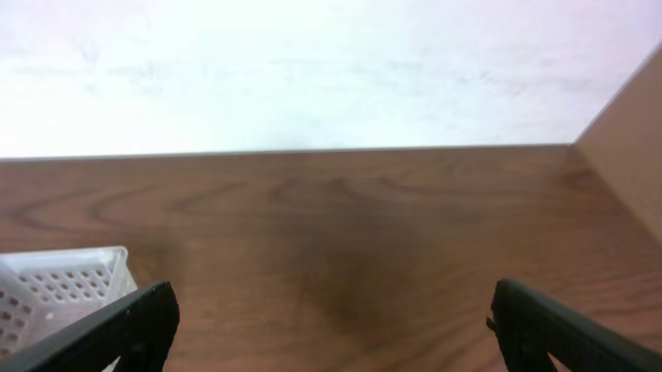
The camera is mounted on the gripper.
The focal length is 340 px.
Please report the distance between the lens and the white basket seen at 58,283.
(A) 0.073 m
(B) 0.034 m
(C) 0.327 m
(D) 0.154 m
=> C
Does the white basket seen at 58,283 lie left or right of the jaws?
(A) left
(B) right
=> A
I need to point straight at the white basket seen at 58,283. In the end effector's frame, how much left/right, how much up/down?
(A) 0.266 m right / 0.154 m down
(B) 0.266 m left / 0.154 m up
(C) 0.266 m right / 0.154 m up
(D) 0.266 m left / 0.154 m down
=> D
